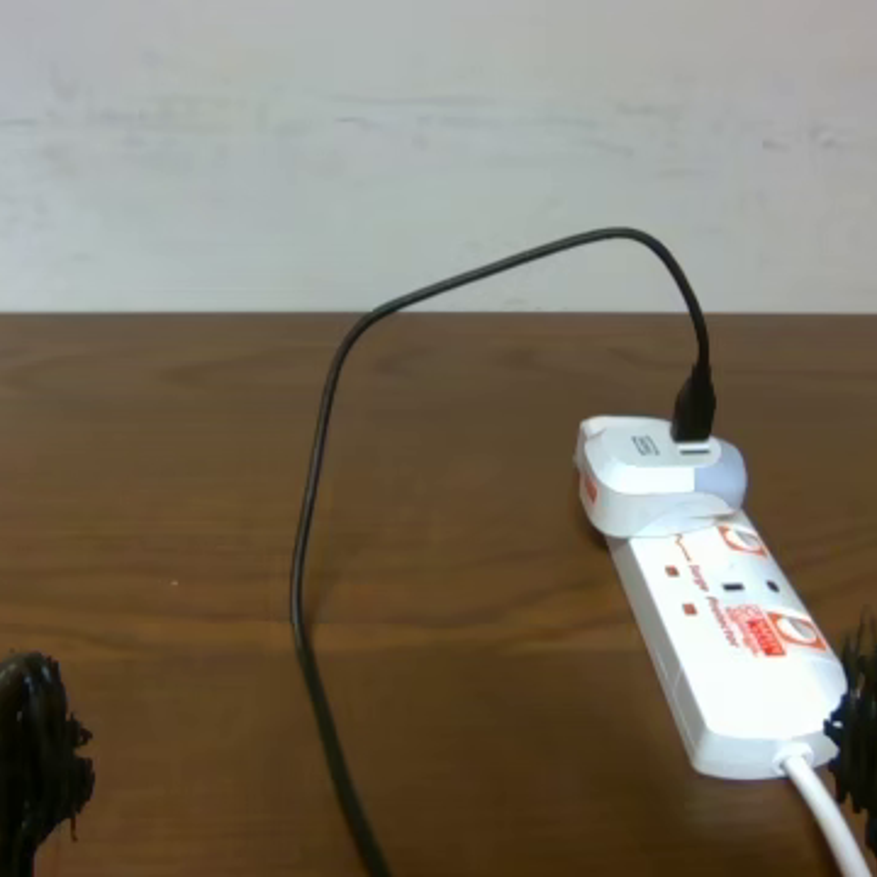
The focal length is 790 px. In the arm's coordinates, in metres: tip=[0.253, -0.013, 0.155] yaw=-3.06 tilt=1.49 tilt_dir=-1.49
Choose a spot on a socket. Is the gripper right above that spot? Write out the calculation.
Socket: pixel (724, 619)
Where the gripper would land: below the image
Gap right in the image: about 0.108 m
Gap up in the image: about 0.168 m
Image right, in the arm's axes = (cos(yaw), sin(yaw)) = (cos(-3.06), sin(-3.06)) = (-0.997, -0.082)
Image up, in the arm's axes = (-sin(yaw), cos(yaw)) = (0.082, -0.997)
Move = gap right * image right + gap up * image up = 0.108 * (-0.997, -0.082) + 0.168 * (0.082, -0.997) = (-0.094, -0.176) m
Target = tip + move = (0.253, -0.013) + (-0.094, -0.176) = (0.159, -0.189) m
Length of the move = sqrt((-0.094)^2 + (-0.176)^2) = 0.200 m
Lined up (within 0.02 m)? 0.200 >= 0.02, so no
